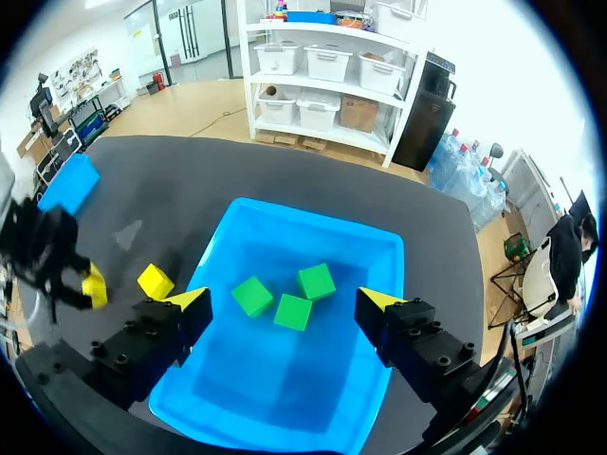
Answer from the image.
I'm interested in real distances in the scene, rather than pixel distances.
The vector from point <394, 331> to point <327, 83> has a length of 131.2 cm.
Comparing point <394, 331> with point <327, 83>, the object at greater depth is point <327, 83>.
Relative to the camera, point <329, 91> sits at a depth of 126.7 cm.
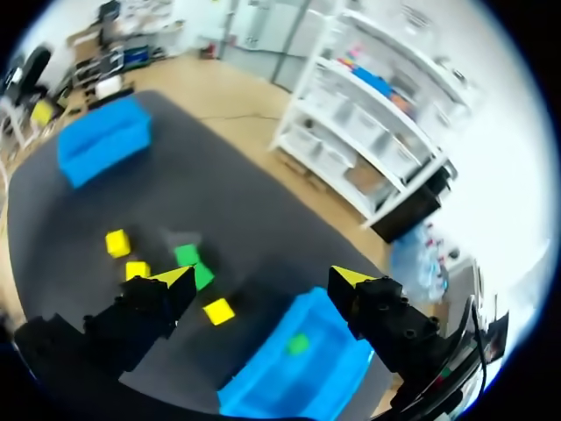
The vector from point <353, 145> to point <262, 304> has a length of 121.6 cm.
Comparing point <244, 61> with point <353, 145>, the object at greater depth is point <244, 61>.
Relative to the camera, point <418, 244> sits at a depth of 112.6 cm.
